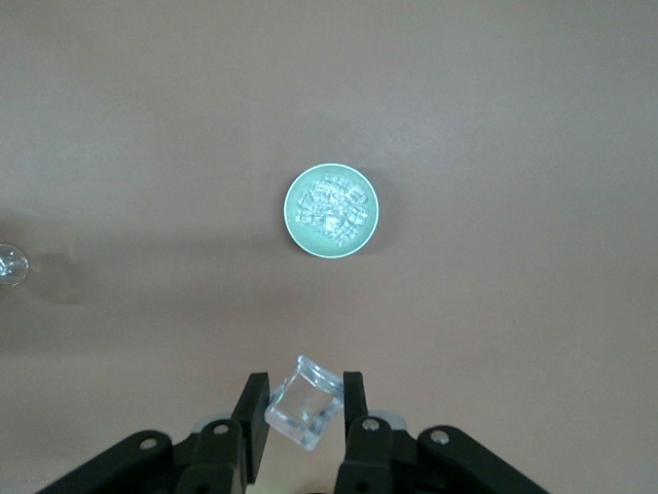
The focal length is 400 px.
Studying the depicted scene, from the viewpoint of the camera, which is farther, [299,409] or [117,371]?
[117,371]

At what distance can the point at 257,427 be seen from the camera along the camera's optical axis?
5.21 inches

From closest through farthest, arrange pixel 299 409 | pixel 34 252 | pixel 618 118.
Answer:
pixel 299 409 < pixel 618 118 < pixel 34 252

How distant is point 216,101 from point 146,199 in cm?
18.4

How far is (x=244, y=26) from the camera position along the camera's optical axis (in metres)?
0.57

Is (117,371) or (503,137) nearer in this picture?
(503,137)

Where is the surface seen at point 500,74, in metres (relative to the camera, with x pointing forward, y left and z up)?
(0.576, -0.246, 0.254)

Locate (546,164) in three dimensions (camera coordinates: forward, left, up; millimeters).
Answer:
(597, -325, 128)

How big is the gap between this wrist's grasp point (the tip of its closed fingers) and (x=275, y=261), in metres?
0.47

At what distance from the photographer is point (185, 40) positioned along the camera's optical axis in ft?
1.87

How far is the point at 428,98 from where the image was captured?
22.92 inches

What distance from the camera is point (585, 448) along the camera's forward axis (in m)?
0.68

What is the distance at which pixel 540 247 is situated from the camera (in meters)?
0.62

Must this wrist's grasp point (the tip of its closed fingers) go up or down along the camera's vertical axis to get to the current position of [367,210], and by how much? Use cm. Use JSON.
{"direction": "up", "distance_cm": 11.6}

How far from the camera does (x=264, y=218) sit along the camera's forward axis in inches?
24.21

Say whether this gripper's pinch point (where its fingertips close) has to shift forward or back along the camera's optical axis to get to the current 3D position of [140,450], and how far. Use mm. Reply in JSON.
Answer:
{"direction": "back", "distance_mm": 60}

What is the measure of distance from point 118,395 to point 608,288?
0.82m

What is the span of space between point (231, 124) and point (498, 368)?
1.892 feet

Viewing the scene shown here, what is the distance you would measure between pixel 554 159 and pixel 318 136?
0.36m

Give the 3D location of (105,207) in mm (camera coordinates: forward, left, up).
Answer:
(614, 351, 64)

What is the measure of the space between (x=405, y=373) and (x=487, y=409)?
0.513 ft

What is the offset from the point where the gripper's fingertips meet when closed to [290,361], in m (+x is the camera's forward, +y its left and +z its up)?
(0.491, 0.057, -0.126)

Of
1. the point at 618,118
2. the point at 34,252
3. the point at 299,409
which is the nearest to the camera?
the point at 299,409

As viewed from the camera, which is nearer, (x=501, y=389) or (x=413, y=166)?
(x=413, y=166)

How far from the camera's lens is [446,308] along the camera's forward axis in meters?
0.64

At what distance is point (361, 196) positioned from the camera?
1.916 feet

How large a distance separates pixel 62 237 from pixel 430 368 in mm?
628
